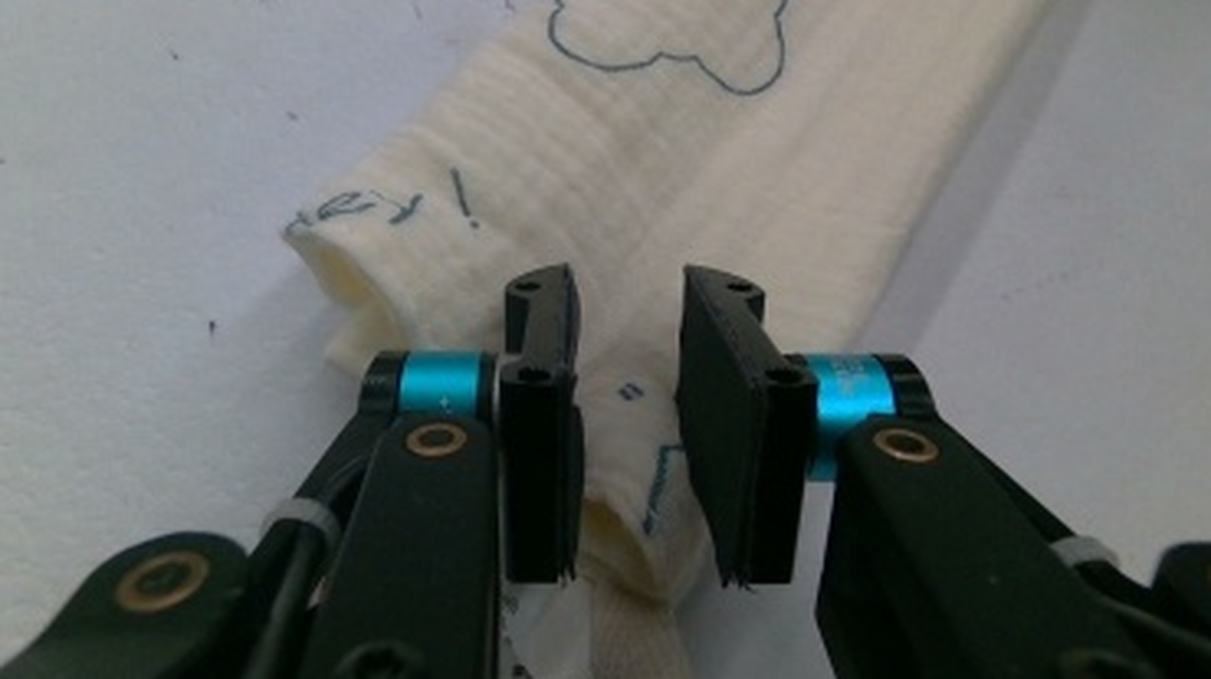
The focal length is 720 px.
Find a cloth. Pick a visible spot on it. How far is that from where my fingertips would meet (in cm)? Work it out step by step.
Where the fingertips would meet: pixel (618, 342), depth: about 11.4 cm
Cloth: pixel (710, 116), depth: about 12.9 cm
Forward = object depth - fingertip depth = 12.9 - 11.4 = 1.5 cm
Right of the fingertips: about 1.8 cm
Down from the fingertips: about -4.0 cm
Total distance = sqrt(forward^2 + right^2 + down^2) = sqrt(1.5^2 + 1.8^2 + (-4.0)^2) = 4.6 cm
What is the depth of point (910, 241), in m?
0.128
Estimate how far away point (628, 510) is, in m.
0.087
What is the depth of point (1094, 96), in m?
0.158
